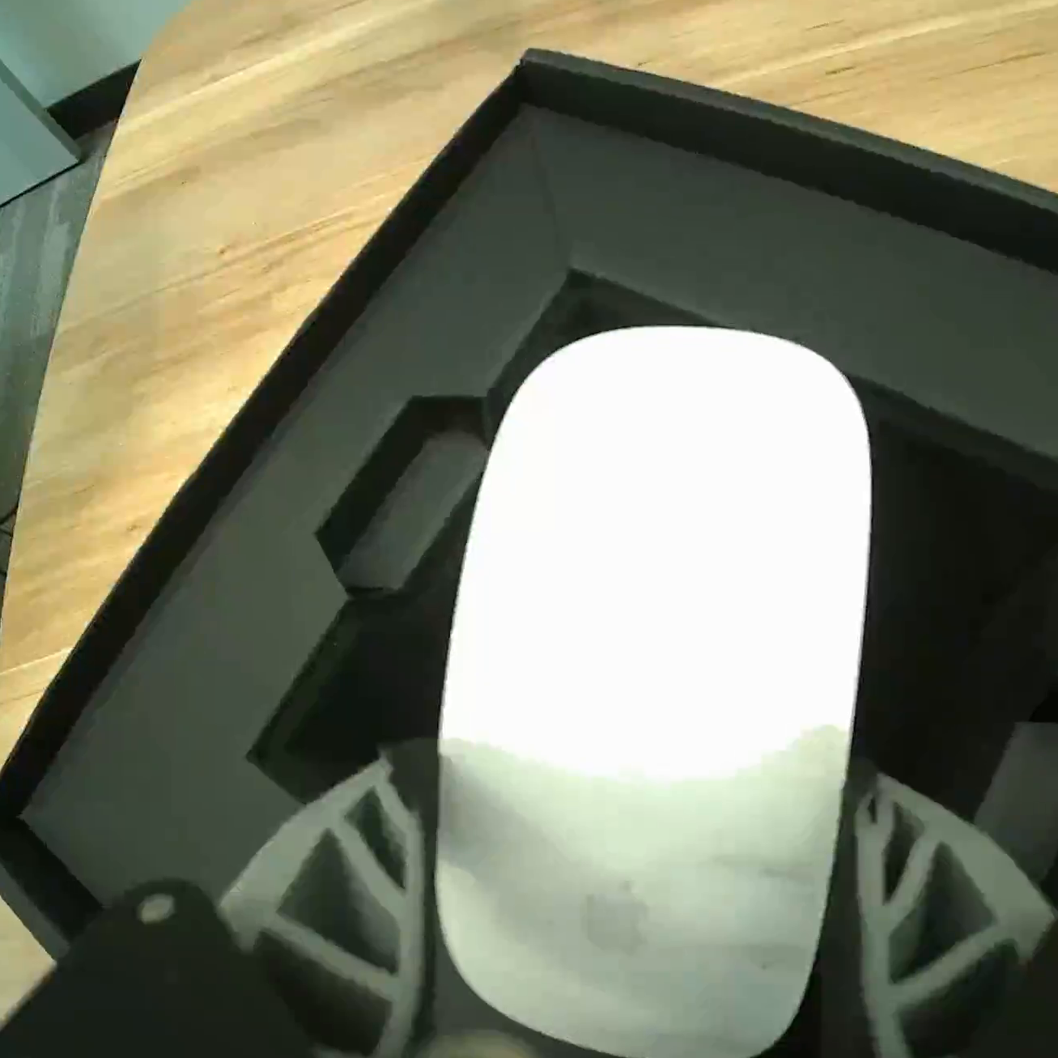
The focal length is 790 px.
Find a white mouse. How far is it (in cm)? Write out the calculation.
Position in the image: (654, 622)
Endpoints: (606, 1052), (694, 327)
Apparent span = √((694 − 606)² + (1052 − 327)²) = 730 px
True span ≈ 10.8 cm
Depth = focal length × true span ÷ apparent span = 790 × 10.8 ÷ 730 = 11.7 cm
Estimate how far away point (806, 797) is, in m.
0.10
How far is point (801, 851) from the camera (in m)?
0.10
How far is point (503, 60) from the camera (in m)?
0.42
